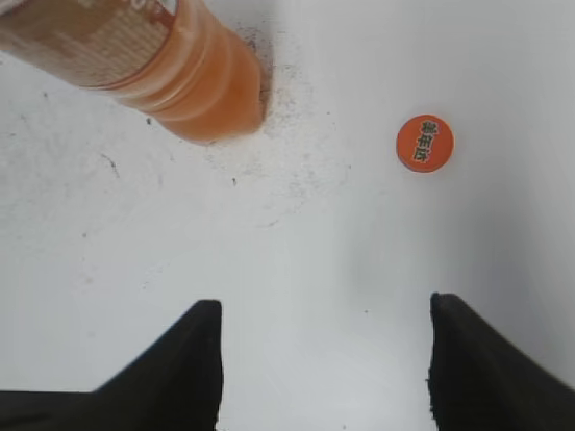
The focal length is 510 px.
gripper-frame offset to the orange cap seen at x=425, y=141 in millimetres? Just the number. Positive means right and up and forward. Answer: [53, 8, 153]
How far does the bottle seen at x=160, y=56 sit to either side of the jaws in millimetres? Just the number. Count right as positive. Answer: -58
60mm forward along the gripper axis — would that still leave it short of the bottle seen at x=160, y=56? Answer: yes
How far vertically does the bottle seen at x=160, y=56 sit from the gripper's forward line, in the gripper's own frame in millimetres? Just the number. Count up as positive. Answer: 54
